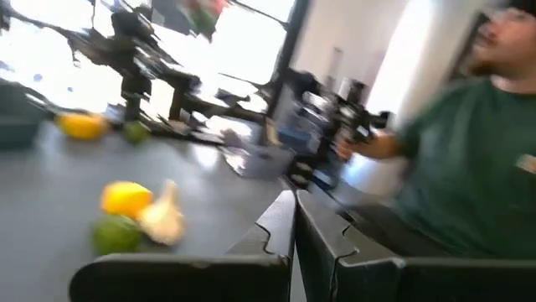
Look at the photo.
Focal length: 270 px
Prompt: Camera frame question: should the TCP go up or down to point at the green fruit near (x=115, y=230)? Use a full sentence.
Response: In image space, the end effector points at the green fruit near (x=115, y=230) after moving down.

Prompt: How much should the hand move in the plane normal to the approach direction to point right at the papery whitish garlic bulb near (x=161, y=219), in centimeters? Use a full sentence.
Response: In the gripper's own frame, pointing the fingers straight at the papery whitish garlic bulb near (x=161, y=219) calls for a shift of 15 cm to the left and 14 cm down.

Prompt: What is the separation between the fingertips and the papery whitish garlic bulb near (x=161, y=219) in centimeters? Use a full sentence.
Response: The gap between the jaw tips and the papery whitish garlic bulb near (x=161, y=219) is about 28 cm.

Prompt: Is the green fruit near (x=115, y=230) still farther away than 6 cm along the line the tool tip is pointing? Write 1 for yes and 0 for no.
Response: 1

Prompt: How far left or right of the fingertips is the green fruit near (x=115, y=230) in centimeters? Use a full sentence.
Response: The off-center distance of the green fruit near (x=115, y=230) from the gripper centerline is 18 cm to the left.

